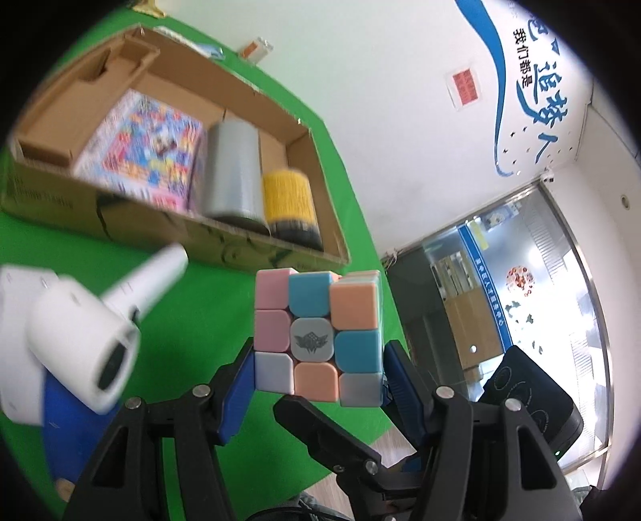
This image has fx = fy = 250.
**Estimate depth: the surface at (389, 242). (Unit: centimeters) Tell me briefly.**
Measured from the camera, the surface at (389, 242) is 227.2cm away.

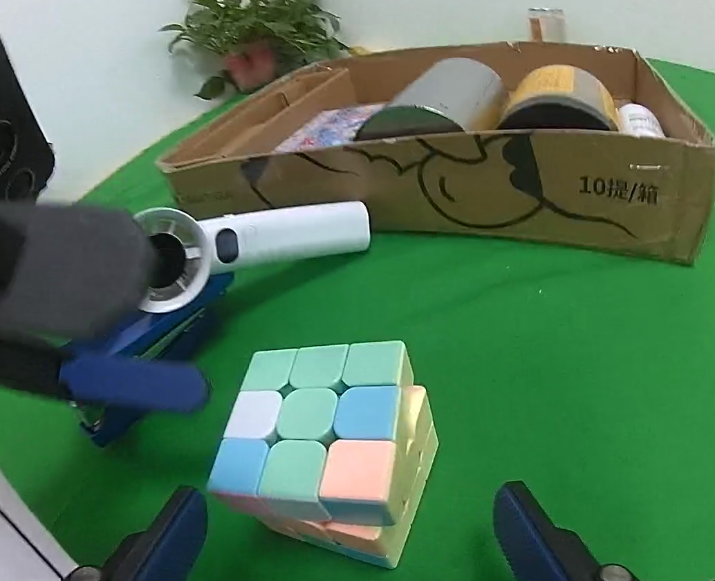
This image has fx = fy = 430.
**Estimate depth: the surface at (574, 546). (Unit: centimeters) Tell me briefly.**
Measured from the camera, the surface at (574, 546) is 7.2cm away.

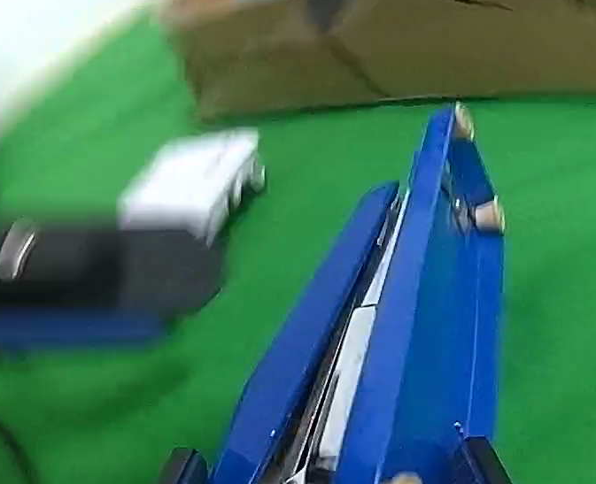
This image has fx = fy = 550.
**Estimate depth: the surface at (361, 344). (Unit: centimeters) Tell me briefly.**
Measured from the camera, the surface at (361, 344) is 11.3cm away.

